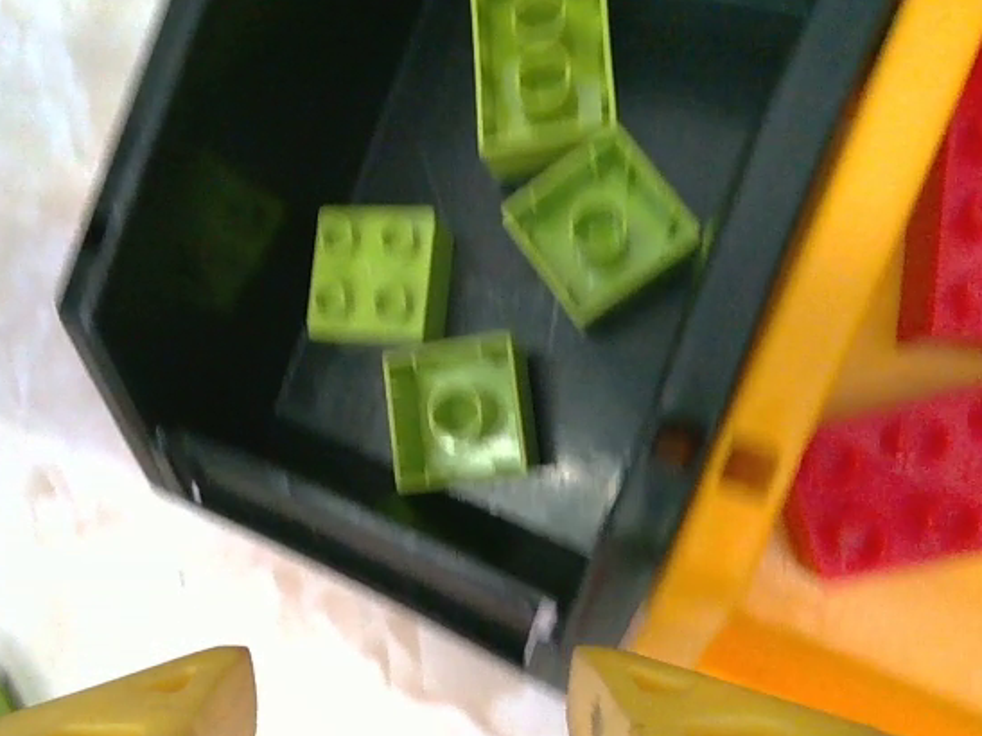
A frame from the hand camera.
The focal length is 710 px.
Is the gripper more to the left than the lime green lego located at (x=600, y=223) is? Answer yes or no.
yes
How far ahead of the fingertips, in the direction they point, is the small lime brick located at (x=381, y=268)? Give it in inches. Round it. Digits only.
4
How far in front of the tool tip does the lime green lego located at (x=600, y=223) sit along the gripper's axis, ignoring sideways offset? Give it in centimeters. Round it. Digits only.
9
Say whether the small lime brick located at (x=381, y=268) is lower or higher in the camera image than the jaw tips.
higher
